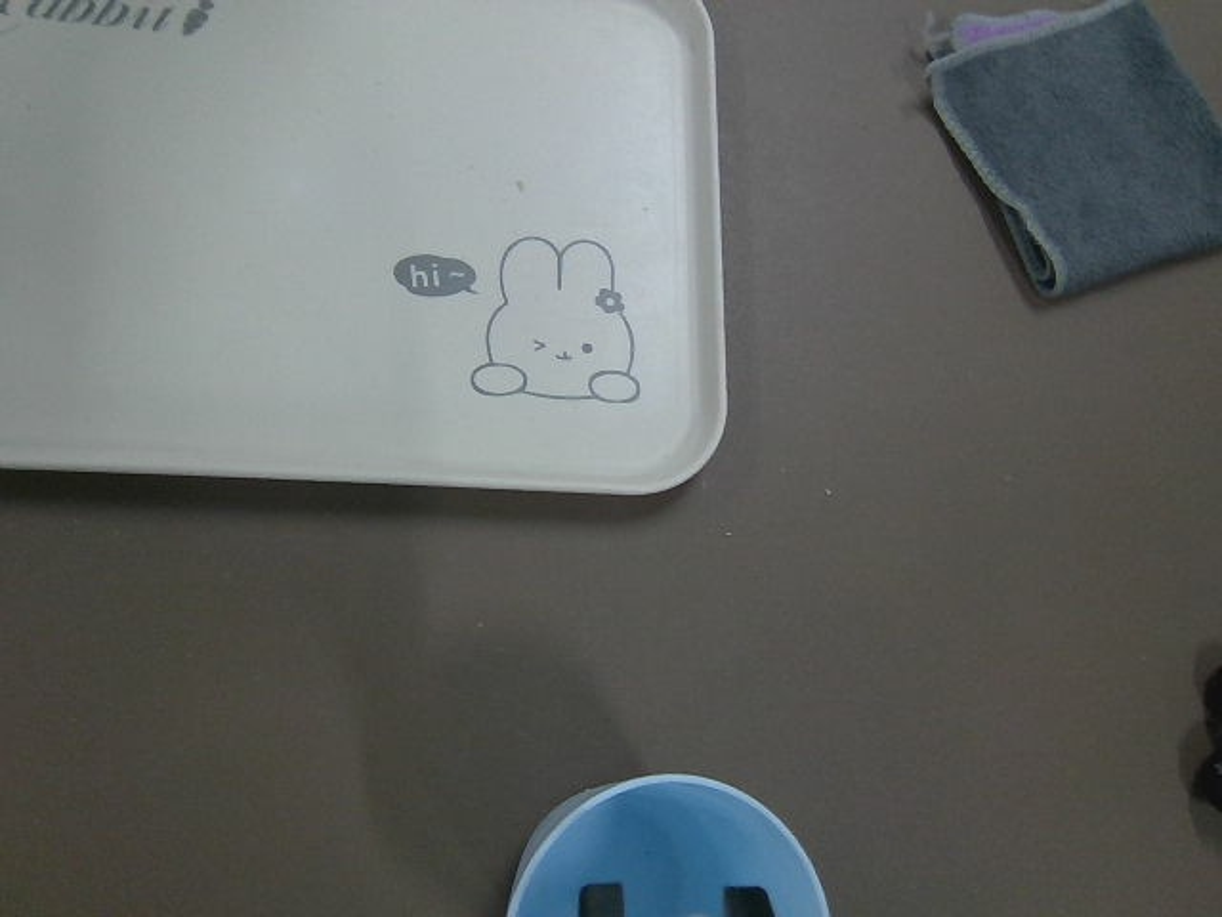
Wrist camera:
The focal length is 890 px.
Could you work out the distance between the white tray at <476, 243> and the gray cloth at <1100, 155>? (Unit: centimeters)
26.8
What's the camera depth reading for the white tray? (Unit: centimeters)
32.2
